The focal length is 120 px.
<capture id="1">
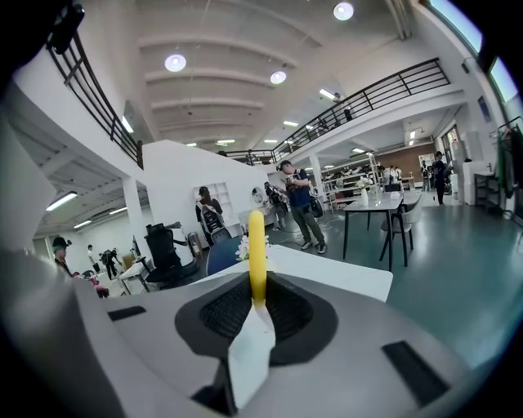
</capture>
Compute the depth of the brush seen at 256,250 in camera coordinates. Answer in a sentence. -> The brush seen at 256,250 lies at roughly 0.10 meters from the camera.
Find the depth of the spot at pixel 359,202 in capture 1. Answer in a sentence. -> Looking through the camera, the spot at pixel 359,202 in capture 1 is about 1.41 meters away.
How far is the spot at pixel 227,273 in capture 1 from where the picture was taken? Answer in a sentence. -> From where the picture was taken, the spot at pixel 227,273 in capture 1 is about 0.62 meters away.
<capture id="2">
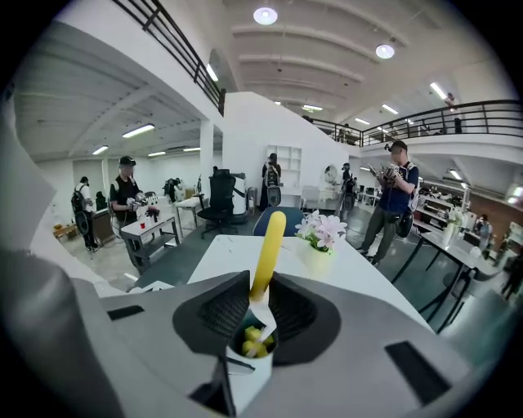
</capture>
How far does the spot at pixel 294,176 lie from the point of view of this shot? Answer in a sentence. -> Looking through the camera, the spot at pixel 294,176 is about 3.30 meters away.
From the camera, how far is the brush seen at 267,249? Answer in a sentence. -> The camera is separated from the brush seen at 267,249 by 0.10 meters.
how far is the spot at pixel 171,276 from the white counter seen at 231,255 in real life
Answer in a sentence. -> The direct distance between the white counter seen at 231,255 and the spot at pixel 171,276 works out to 1.33 meters.
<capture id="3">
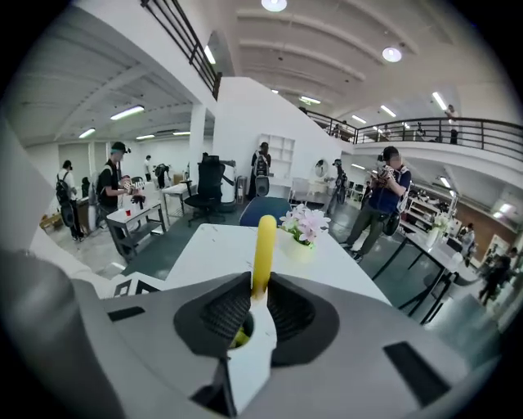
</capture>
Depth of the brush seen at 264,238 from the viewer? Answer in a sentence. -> The z-distance from the camera to the brush seen at 264,238 is 0.09 meters.
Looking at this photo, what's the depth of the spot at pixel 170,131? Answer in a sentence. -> Relative to the camera, the spot at pixel 170,131 sits at a depth of 3.61 meters.
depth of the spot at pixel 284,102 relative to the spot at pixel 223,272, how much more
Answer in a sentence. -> In this image, the spot at pixel 284,102 is behind the spot at pixel 223,272 by roughly 2.26 meters.
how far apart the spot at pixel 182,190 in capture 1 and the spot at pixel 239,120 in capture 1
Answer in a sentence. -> The 3D distance between the spot at pixel 182,190 in capture 1 and the spot at pixel 239,120 in capture 1 comes to 5.33 meters.
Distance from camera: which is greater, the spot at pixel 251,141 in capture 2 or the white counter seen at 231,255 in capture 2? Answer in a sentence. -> When the spot at pixel 251,141 in capture 2 and the white counter seen at 231,255 in capture 2 are compared by camera distance, the farther is the spot at pixel 251,141 in capture 2.
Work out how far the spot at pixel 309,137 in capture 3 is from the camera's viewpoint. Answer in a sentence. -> The camera sees the spot at pixel 309,137 in capture 3 at a depth of 2.97 meters.
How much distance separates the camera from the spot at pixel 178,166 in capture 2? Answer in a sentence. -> The spot at pixel 178,166 in capture 2 has a depth from the camera of 4.74 meters.
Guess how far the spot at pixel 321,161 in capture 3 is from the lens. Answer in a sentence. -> The photo places the spot at pixel 321,161 in capture 3 at a depth of 3.25 meters.
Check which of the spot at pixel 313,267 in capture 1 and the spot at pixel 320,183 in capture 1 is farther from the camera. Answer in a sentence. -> Of the spot at pixel 313,267 in capture 1 and the spot at pixel 320,183 in capture 1, the one farther from the camera is the spot at pixel 320,183 in capture 1.
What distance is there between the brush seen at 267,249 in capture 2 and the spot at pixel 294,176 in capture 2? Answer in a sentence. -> The spot at pixel 294,176 in capture 2 lies at a distance from the brush seen at 267,249 in capture 2 of about 3.48 meters.
